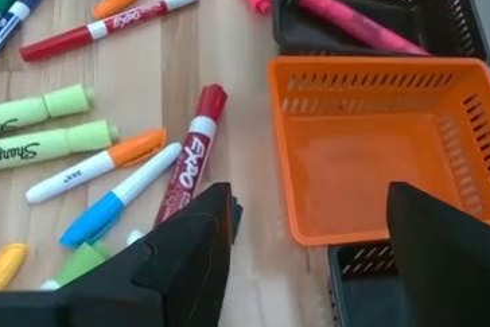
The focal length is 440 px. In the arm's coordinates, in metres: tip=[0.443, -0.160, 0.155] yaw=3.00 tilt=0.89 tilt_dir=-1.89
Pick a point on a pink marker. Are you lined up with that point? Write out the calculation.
Pink marker: pixel (361, 18)
Where the gripper would land if it went straight down: (224, 291)
Gap right in the picture ≈ 0.094 m
Gap up in the picture ≈ 0.204 m
Picture right, in the arm's axes = (cos(yaw), sin(yaw)) = (cos(3.00), sin(3.00)) = (-0.990, 0.141)
Picture up, in the arm's axes = (-sin(yaw), cos(yaw)) = (-0.141, -0.990)
Move = gap right × picture right + gap up × picture up = 0.094 × (-0.990, 0.141) + 0.204 × (-0.141, -0.990) = (-0.122, -0.189) m
New position = tip + move = (0.443, -0.160) + (-0.122, -0.189) = (0.321, -0.349) m
Distance to move = √((-0.122)² + (-0.189)²) = 0.225 m
Lined up (within 0.02 m)? 0.225 ≥ 0.02, so no
